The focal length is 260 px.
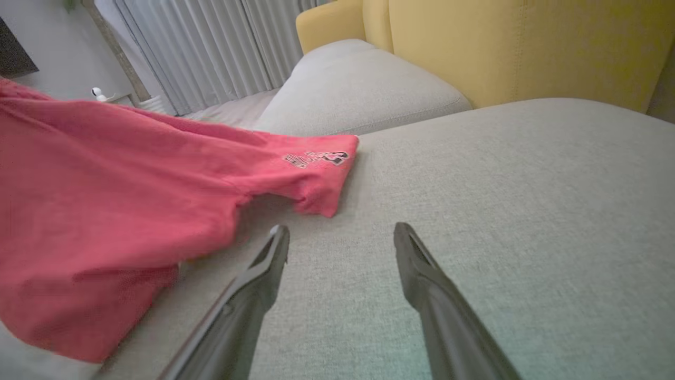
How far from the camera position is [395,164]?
0.28m

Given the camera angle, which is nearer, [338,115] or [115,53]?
[338,115]

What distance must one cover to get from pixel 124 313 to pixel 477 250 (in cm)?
24.5

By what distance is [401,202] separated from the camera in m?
0.23

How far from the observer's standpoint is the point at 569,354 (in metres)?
0.12

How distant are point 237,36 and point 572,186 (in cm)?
383.0

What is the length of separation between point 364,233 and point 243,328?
0.14m

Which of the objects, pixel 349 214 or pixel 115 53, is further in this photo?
pixel 115 53

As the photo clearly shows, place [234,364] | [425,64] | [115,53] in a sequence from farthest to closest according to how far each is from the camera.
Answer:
[115,53], [425,64], [234,364]

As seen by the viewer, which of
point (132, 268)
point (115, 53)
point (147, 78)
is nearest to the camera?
point (132, 268)

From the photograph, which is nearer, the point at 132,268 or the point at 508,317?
the point at 508,317

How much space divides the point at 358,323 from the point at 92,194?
212 mm

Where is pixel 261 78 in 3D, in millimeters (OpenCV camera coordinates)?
(-1001, -1720, 3360)

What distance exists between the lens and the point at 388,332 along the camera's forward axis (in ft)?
0.48

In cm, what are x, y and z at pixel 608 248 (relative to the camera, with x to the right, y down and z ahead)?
(16.5, 2.3, 15.2)

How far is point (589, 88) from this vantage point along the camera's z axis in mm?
437

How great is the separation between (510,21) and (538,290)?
486 millimetres

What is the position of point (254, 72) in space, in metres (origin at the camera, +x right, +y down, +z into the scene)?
(-1.078, -1.789, 3.317)

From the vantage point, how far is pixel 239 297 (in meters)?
0.07

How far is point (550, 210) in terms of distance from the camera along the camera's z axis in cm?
18.4

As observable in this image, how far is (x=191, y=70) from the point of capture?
3.30m

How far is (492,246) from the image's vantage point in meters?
0.17

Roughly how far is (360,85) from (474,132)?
47.1 centimetres
